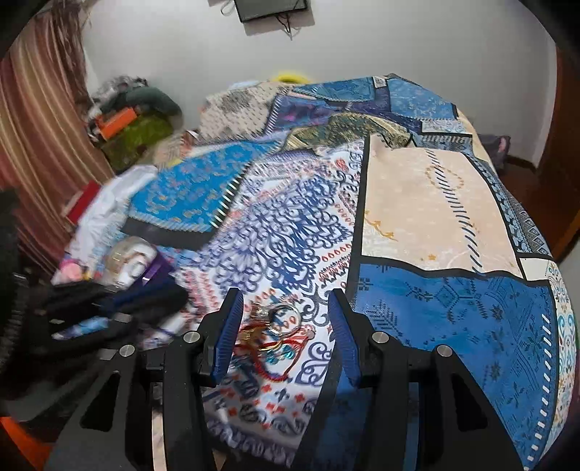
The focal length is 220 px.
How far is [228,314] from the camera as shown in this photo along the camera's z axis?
3.69 inches

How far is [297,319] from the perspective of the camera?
0.419 ft

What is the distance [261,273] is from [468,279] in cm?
15.3

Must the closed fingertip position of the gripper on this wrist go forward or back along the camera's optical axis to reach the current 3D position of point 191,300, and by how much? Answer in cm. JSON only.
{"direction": "forward", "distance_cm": 2.4}

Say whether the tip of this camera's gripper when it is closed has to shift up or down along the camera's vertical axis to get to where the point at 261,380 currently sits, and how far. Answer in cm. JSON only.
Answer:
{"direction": "down", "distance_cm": 3.8}

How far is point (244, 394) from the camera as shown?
9.6 centimetres

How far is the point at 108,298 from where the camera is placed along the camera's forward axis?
10.8 centimetres

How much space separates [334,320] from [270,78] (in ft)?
4.98

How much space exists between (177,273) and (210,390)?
10.2 cm

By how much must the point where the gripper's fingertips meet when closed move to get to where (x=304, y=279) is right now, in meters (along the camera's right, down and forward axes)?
(0.013, -0.010, 0.015)

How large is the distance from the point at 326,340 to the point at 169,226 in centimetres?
26.0

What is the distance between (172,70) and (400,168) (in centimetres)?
176.4

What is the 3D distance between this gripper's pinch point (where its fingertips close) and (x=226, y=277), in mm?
51

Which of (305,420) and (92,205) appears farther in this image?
(92,205)

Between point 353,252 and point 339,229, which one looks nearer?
point 353,252

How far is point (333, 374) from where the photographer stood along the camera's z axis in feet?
0.32

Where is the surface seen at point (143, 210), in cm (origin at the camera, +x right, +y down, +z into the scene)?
(-21.8, -4.6, 30.3)

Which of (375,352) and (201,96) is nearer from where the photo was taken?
(375,352)

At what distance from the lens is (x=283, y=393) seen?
9.3 centimetres

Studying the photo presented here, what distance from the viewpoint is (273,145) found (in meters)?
0.40

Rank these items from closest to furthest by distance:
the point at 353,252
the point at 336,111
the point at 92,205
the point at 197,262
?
the point at 353,252, the point at 197,262, the point at 336,111, the point at 92,205

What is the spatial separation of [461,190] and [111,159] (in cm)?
201.1

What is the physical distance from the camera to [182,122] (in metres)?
1.52

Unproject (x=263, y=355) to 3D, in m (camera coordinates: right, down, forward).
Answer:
(-0.011, 0.066, 0.115)

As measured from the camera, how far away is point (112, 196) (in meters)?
0.70

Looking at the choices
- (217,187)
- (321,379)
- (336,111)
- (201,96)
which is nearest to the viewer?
(321,379)

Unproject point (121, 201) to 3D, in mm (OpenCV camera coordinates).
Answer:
(-589, -139, 659)
